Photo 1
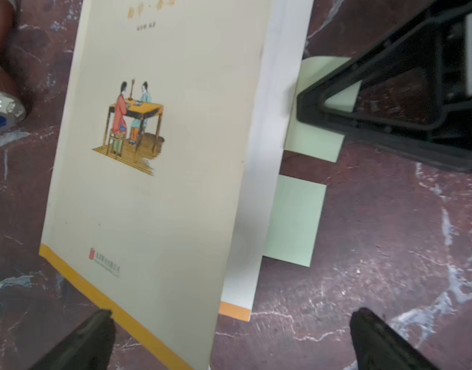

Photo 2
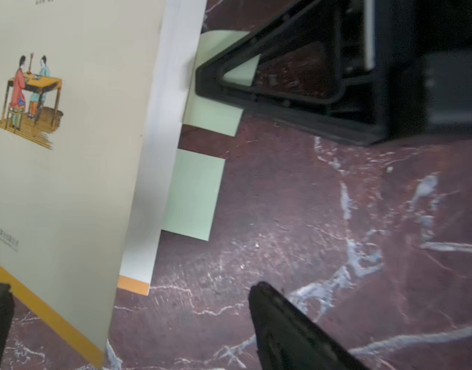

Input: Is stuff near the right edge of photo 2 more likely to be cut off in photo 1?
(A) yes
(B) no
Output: A
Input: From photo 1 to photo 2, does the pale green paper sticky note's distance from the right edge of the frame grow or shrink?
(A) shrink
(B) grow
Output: B
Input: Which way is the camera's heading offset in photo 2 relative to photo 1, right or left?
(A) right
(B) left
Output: A
